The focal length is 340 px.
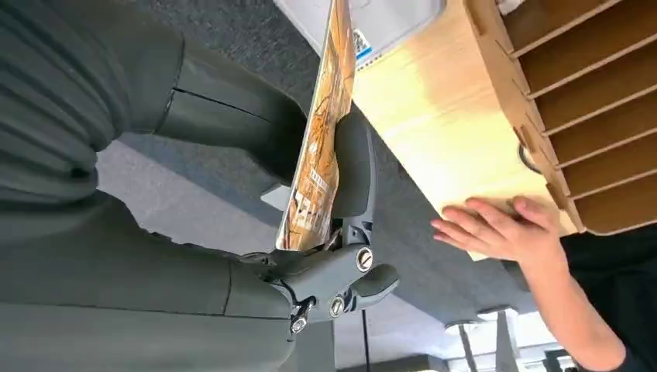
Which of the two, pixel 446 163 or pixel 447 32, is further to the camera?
pixel 446 163

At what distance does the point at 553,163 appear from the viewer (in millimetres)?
206

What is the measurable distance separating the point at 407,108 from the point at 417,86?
0.024 meters

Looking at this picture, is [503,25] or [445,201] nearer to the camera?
[503,25]

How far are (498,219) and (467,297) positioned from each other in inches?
114.41

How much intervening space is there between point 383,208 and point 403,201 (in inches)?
4.58

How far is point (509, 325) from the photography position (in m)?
3.072

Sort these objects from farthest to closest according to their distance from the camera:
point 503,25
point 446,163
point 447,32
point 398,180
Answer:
point 398,180
point 446,163
point 447,32
point 503,25

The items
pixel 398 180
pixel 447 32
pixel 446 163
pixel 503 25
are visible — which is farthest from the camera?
pixel 398 180

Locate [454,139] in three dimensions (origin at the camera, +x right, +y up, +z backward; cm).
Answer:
(12.7, 5.0, -33.8)

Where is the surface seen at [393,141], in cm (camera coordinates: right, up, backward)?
(6.5, 4.7, -33.6)

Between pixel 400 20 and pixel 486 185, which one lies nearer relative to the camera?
pixel 400 20

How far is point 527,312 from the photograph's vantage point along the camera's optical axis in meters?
3.377

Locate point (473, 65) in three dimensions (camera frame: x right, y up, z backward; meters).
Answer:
(0.118, 0.100, -0.272)

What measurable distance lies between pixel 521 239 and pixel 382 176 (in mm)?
1154

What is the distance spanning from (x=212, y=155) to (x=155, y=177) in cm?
34.4

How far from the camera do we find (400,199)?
5.693 ft

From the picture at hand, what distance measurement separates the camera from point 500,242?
1.444ft

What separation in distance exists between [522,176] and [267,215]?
1.587 meters

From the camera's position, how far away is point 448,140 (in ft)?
1.113

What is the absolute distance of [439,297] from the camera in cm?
293.0

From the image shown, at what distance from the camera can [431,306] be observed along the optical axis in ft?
10.247

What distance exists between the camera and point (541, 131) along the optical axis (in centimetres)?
19.8
